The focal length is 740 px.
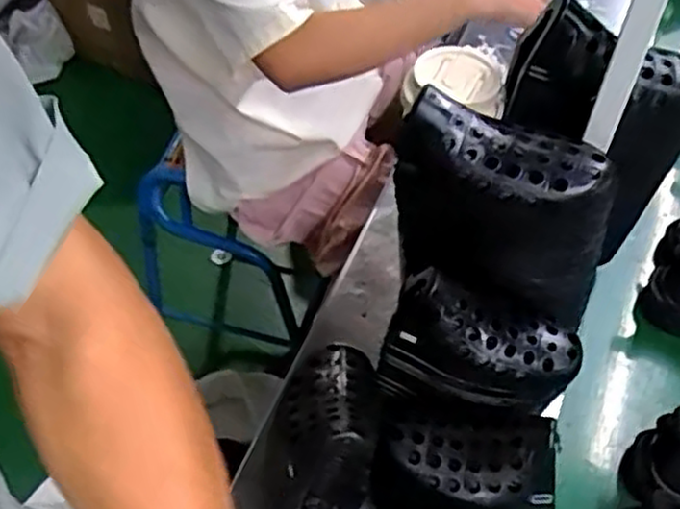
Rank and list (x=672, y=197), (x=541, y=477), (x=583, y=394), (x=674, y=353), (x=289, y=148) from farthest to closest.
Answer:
(x=289, y=148)
(x=672, y=197)
(x=674, y=353)
(x=583, y=394)
(x=541, y=477)

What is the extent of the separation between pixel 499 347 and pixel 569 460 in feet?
0.621

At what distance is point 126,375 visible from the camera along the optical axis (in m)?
0.346

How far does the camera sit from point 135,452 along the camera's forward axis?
0.341 meters

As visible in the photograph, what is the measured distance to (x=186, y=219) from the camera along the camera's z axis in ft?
4.183

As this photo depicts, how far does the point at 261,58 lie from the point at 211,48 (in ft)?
0.434

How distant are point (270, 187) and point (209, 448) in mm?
726

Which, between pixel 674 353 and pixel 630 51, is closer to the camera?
pixel 630 51

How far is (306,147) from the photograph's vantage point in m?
1.037

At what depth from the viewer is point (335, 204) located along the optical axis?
1054 millimetres

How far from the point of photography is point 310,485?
20.08 inches

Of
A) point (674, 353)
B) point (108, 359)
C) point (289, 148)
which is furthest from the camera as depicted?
point (289, 148)

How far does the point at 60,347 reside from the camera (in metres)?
0.349

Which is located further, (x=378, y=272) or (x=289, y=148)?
(x=289, y=148)

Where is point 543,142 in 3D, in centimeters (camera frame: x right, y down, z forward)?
(13.8, -7.5, 49.9)

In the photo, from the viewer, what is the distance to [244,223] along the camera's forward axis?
1.115m

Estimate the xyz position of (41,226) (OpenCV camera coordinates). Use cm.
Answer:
(-11.3, -1.0, 29.1)

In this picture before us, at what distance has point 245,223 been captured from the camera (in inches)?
43.91

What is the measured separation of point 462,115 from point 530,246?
10.3 cm

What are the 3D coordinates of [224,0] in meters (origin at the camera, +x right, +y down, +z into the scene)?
(-0.117, -0.259, 0.789)

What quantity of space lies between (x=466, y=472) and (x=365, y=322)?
0.699 feet

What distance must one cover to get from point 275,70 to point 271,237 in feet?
1.155
